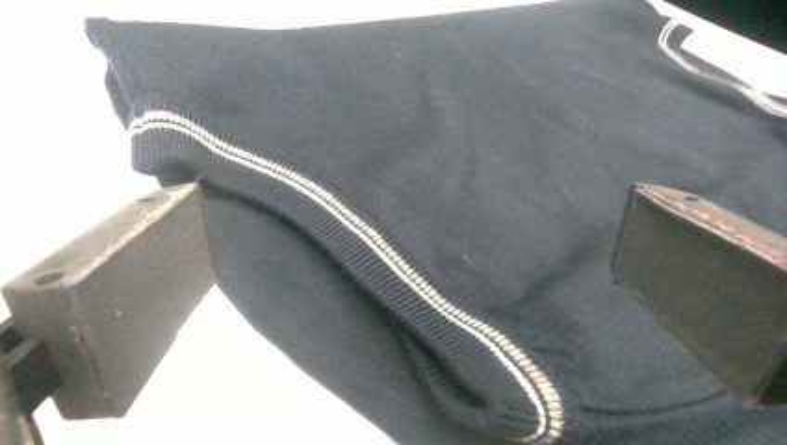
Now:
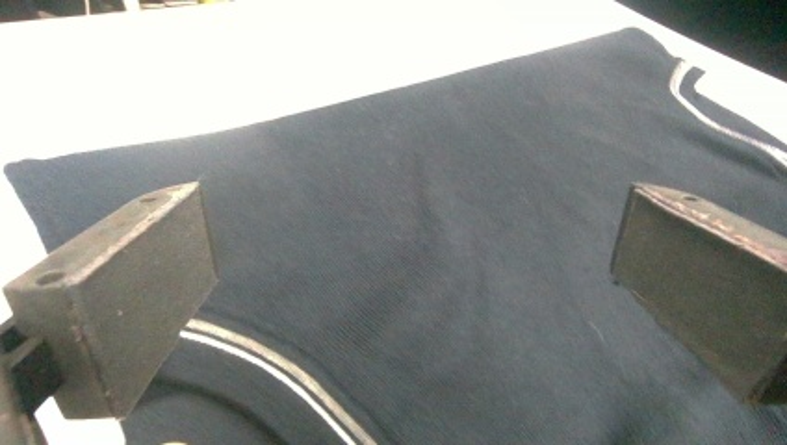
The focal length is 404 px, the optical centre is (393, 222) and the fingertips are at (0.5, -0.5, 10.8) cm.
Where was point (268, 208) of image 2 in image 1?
[293, 89]
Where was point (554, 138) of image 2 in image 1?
[546, 69]
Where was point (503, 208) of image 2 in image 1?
[495, 110]
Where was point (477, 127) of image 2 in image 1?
[477, 54]
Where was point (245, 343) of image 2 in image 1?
[275, 168]
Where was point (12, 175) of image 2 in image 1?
[90, 25]
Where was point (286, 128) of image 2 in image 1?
[310, 36]
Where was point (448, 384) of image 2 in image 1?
[438, 212]
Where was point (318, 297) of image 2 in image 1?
[334, 148]
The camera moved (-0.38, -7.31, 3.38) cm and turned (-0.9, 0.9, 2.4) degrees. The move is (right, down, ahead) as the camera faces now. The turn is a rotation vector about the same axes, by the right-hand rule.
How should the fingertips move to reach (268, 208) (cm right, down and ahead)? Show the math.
In image 1: (293, 89)
Lens distortion: small
With the camera's turn undone = (293, 89) rotated by (0.9, -0.9, -2.4) degrees = (280, 86)
Parallax in y = 86 − 208 = -122 px
Pixels from centre = 86 − 222 = -136 px
Depth = (focal length × move down − pixels from centre × move ahead) / parallax = (404 × (-7.31) − (-136) × 3.38) / (-122) = (-2953.24 − (-459.68)) / (-122) = -2493.56 / (-122) = 20.4 cm
Right of the camera = (x − centre x) × depth / focal length = (268 − 393) × 20.4 / 404 = -6.3 cm
Down from the camera = (y − centre y) × depth / focal length = (208 − 222) × 20.4 / 404 = -0.7 cm
From the fingertips = (right, down, depth) − fingertips = (-6.3, -0.7, 20.4) − (0.5, -0.5, 10.8) = (-6.8, -0.2, 9.6) cm
If I closed now, would that point be between the fingertips? no
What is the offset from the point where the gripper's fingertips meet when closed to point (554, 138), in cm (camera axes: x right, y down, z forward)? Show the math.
In image 1: (546, 69)
Lens distortion: small
With the camera's turn undone = (546, 69) rotated by (0.9, -0.9, -2.4) degrees = (533, 56)
Parallax in y = 56 − 138 = -82 px
Pixels from centre = 56 − 222 = -166 px
Depth = (focal length × move down − pixels from centre × move ahead) / parallax = (404 × (-7.31) − (-166) × 3.38) / (-82) = (-2953.24 − (-561.08)) / (-82) = -2392.16 / (-82) = 29.2 cm
Right of the camera = (x − centre x) × depth / focal length = (554 − 393) × 29.2 / 404 = 11.6 cm
Down from the camera = (y − centre y) × depth / focal length = (138 − 222) × 29.2 / 404 = -6.1 cm
From the fingertips = (right, down, depth) − fingertips = (11.6, -6.1, 29.2) − (0.5, -0.5, 10.8) = (11.1, -5.6, 18.4) cm
If I closed now, would that point be between the fingertips? no
